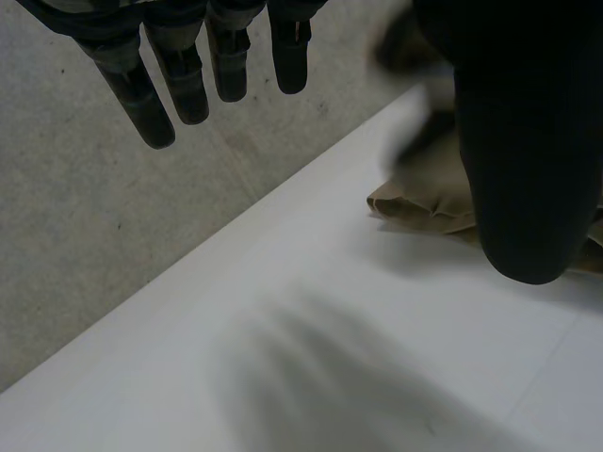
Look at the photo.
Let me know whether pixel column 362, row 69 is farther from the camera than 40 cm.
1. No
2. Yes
2. Yes
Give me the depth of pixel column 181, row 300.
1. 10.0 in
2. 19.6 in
2. 19.6 in
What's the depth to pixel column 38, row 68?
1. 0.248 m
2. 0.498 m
2. 0.498 m
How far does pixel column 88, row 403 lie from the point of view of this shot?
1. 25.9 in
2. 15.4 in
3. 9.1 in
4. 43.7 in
2. 15.4 in
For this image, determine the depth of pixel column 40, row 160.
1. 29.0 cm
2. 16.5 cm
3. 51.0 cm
3. 51.0 cm
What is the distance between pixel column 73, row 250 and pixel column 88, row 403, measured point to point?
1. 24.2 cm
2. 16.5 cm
1. 24.2 cm
